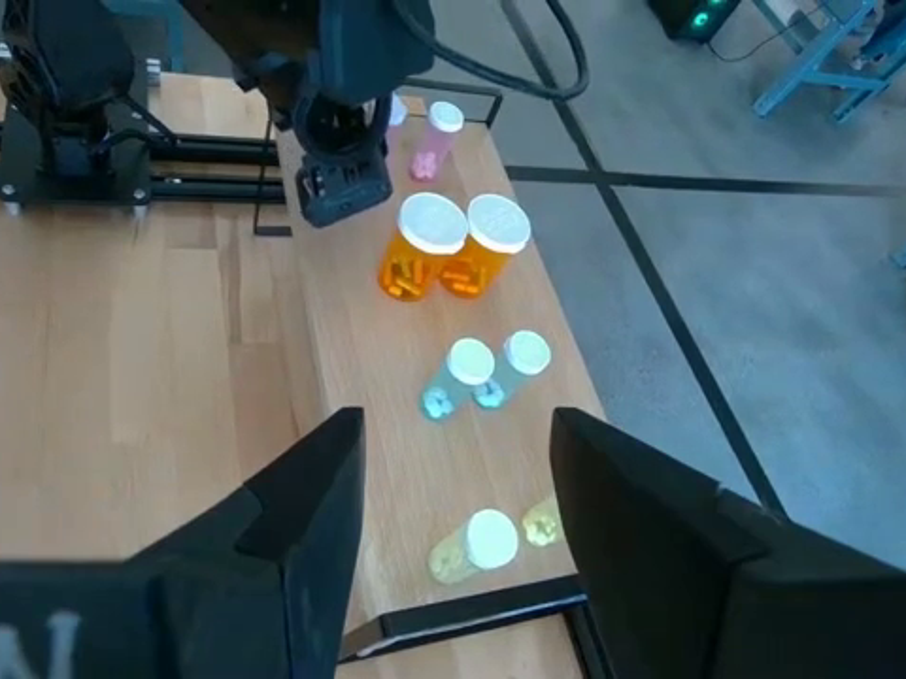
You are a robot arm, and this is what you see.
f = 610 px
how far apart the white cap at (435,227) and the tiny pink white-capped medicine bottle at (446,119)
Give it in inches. 4.8 in.
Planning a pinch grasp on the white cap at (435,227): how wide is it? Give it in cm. 4.6 cm.
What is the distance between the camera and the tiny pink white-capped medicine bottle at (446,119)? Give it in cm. 46.3 cm.
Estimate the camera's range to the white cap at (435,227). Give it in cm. 38.9 cm.
